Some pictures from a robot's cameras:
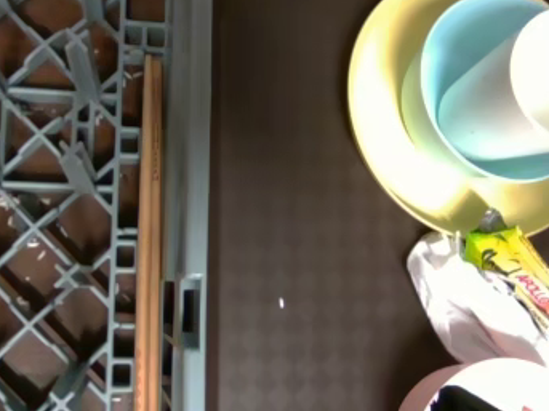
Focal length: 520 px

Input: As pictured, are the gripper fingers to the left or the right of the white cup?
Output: left
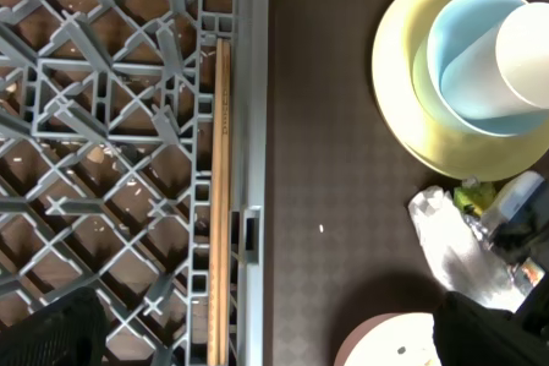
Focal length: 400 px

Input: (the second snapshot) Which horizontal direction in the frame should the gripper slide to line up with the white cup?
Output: right
